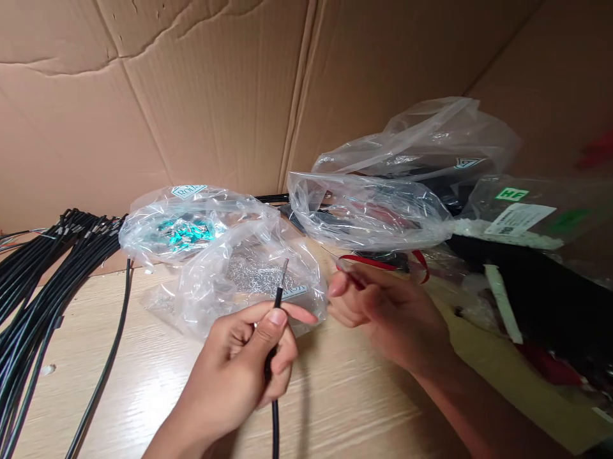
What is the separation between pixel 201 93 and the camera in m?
0.260

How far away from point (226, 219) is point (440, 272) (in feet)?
1.390

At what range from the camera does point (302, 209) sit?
0.373m

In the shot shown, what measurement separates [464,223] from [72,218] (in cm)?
72.9

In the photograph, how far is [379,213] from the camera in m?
0.468

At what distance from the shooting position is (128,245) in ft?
0.770

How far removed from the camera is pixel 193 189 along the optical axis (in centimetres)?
32.1

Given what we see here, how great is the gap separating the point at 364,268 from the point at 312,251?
22.1 centimetres

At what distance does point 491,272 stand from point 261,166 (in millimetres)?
450

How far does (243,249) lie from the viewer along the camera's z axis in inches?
12.79

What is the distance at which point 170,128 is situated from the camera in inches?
10.85

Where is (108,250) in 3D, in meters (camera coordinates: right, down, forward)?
(-0.352, 0.051, 0.284)

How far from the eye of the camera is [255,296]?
28.4cm

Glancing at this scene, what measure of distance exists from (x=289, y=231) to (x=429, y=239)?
0.809 ft

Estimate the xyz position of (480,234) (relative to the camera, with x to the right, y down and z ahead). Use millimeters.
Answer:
(284, 10, 435)

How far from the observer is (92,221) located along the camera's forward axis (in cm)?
30.6

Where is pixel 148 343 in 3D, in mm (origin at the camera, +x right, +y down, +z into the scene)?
(-206, 203, 223)

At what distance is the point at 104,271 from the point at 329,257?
16.03 inches
